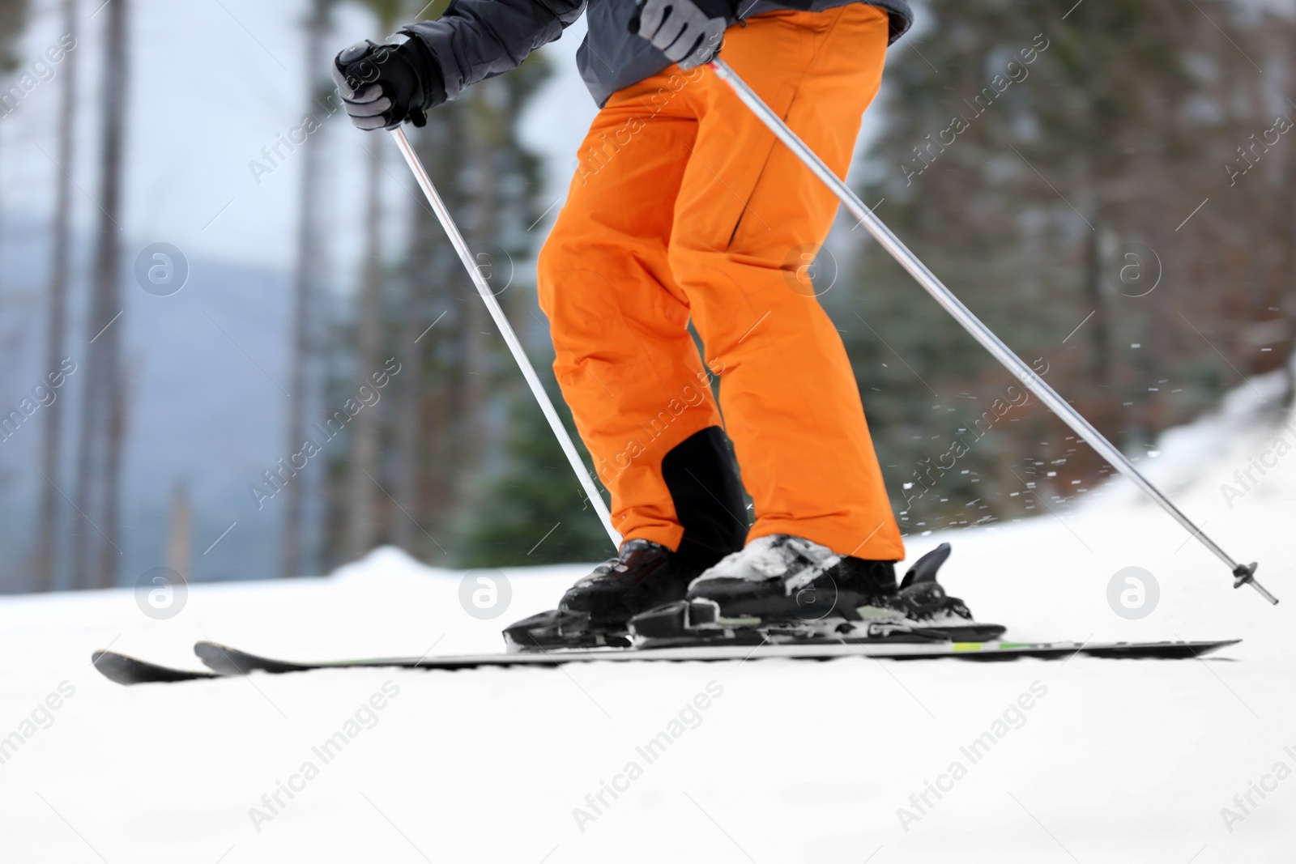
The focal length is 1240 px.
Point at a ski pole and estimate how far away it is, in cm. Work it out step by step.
Position in the image: (978, 325)
Opposite edges: (713, 65), (1276, 602)
Size in pixels = √((1276 - 713)² + (602 - 65)²) = 778 px
Real size ≈ 102.3 cm
Distance from the camera = focal length × real size / size in pixels = 1240 × 102.3 / 778 = 163.0 cm
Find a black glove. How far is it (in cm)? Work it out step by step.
Position in the image: (388, 83)
Opposite edges: (334, 79), (445, 84)
Size in pixels = √((445 - 334)² + (84 - 79)²) = 111 px
Real size ≈ 18.0 cm
Distance from the camera = focal length × real size / size in pixels = 1240 × 18.0 / 111 = 201.1 cm
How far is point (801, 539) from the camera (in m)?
1.607
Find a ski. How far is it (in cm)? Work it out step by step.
Position in the image: (645, 654)
Opposite edges: (94, 662), (1237, 639)
Size in pixels = √((1237 - 94)² + (662 - 639)²) = 1143 px
Real size ≈ 143.4 cm
Distance from the camera = focal length × real size / size in pixels = 1240 × 143.4 / 1143 = 155.6 cm
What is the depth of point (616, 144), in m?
1.886
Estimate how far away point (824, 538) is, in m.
1.604
